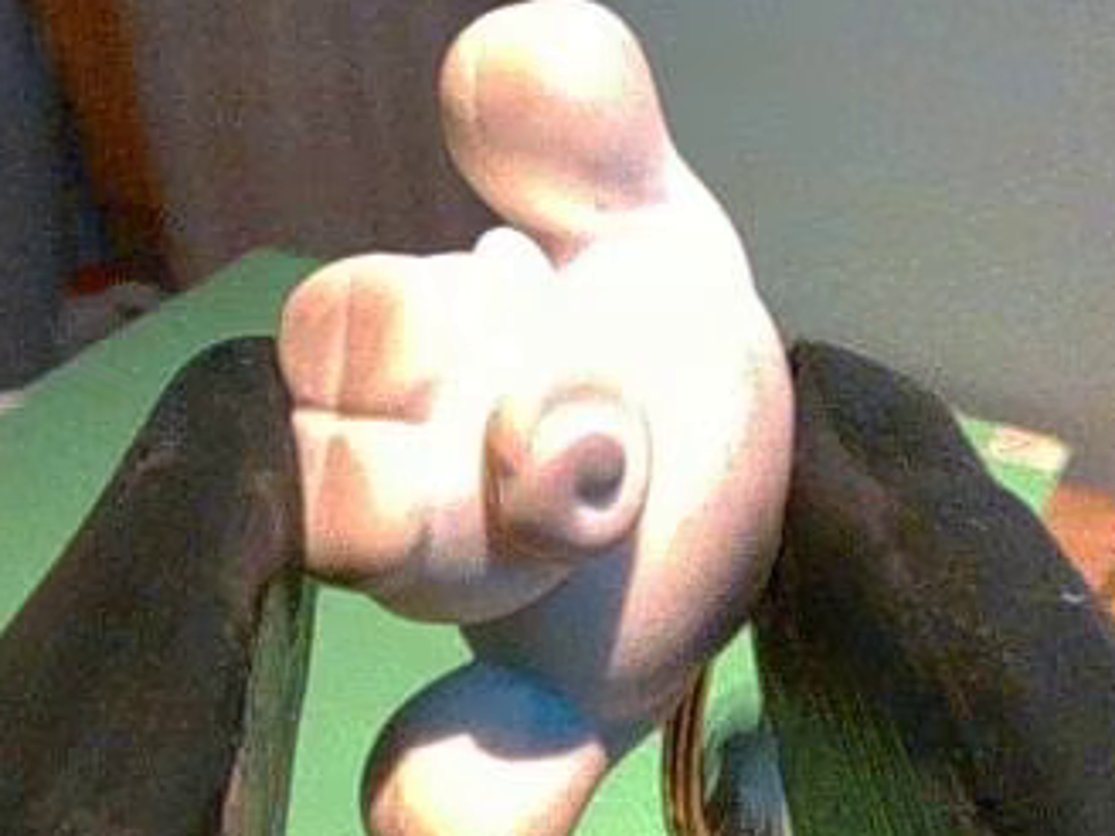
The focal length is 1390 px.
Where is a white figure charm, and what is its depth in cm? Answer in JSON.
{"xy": [545, 412], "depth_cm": 8.2}
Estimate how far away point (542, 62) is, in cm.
9.1
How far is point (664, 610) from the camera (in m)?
0.086
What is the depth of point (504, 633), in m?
0.091
